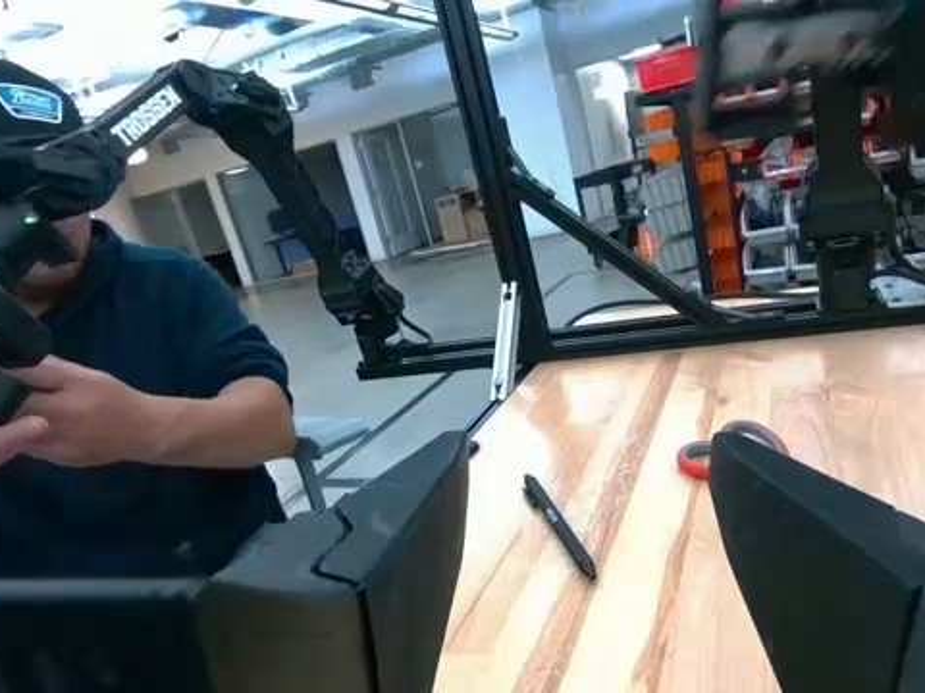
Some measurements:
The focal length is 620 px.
[request] After going 200 mm forward, am I still short of the scissors? Write 1 for yes and 0 for no.
[reply] 1
[request] pointing at the scissors: required horizontal and vertical move
In millimeters, please.
[reply] 117 mm to the right, 188 mm down
